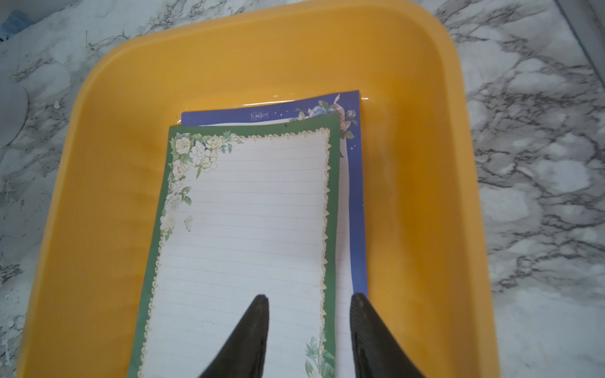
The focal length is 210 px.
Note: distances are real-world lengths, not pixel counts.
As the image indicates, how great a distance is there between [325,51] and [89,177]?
0.189 metres

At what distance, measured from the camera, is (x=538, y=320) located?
13.4 cm

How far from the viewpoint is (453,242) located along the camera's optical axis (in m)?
0.098

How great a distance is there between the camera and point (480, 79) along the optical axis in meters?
0.164

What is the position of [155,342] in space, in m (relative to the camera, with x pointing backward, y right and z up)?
(-0.175, -0.123, -0.119)

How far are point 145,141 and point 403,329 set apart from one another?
24.9cm

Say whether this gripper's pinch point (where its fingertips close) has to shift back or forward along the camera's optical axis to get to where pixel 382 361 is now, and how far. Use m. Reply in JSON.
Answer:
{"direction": "back", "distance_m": 0.034}

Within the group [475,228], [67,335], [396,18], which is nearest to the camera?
[475,228]

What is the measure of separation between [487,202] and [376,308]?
10.6cm

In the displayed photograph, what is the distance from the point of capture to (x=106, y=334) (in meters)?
0.160

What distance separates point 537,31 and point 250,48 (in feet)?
0.713

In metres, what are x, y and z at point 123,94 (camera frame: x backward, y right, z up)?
(-0.166, -0.142, 0.068)

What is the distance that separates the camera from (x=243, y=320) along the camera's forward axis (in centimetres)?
7.8

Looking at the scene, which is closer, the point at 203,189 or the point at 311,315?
the point at 311,315

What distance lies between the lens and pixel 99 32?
0.884 ft

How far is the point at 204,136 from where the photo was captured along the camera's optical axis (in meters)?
0.198

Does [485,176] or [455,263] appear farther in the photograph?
[485,176]

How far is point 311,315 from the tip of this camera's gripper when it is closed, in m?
0.068

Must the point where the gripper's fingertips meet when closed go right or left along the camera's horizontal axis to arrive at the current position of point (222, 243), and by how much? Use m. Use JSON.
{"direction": "left", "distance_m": 0.069}

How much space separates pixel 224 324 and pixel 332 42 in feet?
0.689

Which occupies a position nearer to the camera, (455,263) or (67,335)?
(455,263)

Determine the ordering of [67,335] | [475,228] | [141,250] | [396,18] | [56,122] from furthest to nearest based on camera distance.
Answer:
[56,122]
[141,250]
[67,335]
[396,18]
[475,228]

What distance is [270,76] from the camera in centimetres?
17.1

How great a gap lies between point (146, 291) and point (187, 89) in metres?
0.167

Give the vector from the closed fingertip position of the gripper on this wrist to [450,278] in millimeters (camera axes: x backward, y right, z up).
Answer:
(-6, 69, 10)

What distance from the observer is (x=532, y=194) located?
0.146 m

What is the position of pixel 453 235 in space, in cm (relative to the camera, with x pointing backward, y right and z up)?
(-9.7, 6.9, -2.1)
